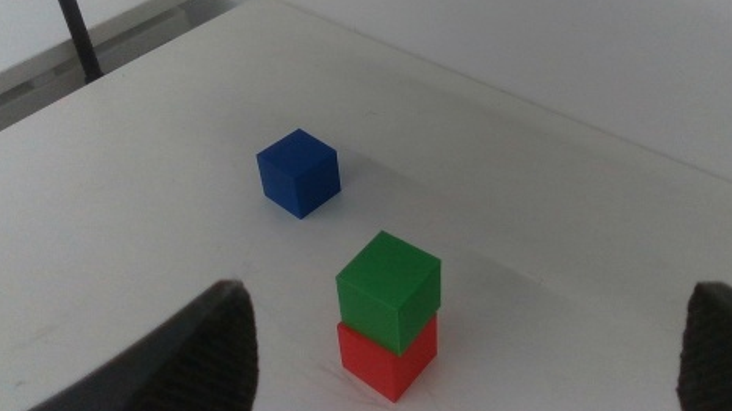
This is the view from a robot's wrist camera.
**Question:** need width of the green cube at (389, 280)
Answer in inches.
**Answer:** About 2.7 inches, judging by the image.

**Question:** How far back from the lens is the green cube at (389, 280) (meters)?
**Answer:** Its depth is about 0.448 meters.

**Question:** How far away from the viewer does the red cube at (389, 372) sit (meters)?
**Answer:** Looks like 0.481 meters.

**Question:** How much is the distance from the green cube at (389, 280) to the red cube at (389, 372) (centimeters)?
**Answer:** Best guess: 7.7 centimeters.

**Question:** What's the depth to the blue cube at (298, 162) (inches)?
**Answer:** I'd estimate 24.0 inches.

